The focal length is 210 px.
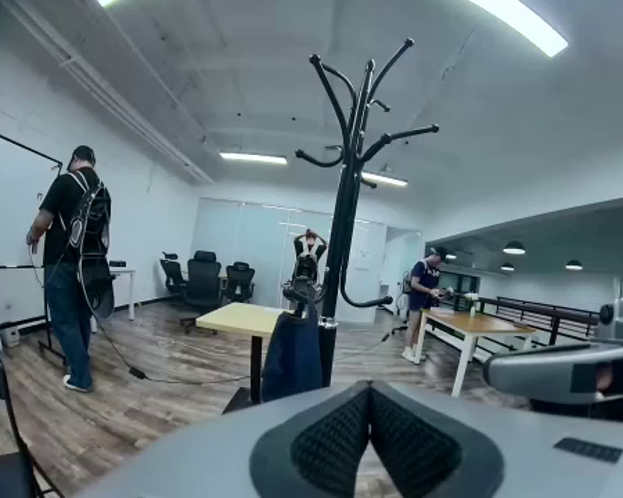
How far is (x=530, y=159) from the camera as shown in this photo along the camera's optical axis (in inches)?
65.81

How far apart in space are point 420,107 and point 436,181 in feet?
6.900

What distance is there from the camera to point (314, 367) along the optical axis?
0.351 metres

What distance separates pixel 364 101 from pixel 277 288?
4251mm

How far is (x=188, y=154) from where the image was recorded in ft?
13.385

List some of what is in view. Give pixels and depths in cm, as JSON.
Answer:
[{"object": "stand", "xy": [345, 199], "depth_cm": 46.8}]

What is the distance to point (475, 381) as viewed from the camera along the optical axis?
5.327ft

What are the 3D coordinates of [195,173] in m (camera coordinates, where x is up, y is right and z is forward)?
(1.685, -2.605, 4.557)

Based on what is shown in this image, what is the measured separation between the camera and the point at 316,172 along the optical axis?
4.654 meters

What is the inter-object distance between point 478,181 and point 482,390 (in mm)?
3254

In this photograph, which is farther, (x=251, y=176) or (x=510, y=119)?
(x=251, y=176)

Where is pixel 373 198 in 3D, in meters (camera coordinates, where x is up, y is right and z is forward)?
(1.144, 1.317, 4.451)

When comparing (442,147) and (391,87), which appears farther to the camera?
(442,147)

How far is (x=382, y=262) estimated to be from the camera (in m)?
4.326

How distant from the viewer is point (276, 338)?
355mm

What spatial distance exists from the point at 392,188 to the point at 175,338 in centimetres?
477.8

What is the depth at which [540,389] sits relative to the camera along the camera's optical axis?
58 millimetres

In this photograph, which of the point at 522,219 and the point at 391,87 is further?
the point at 391,87
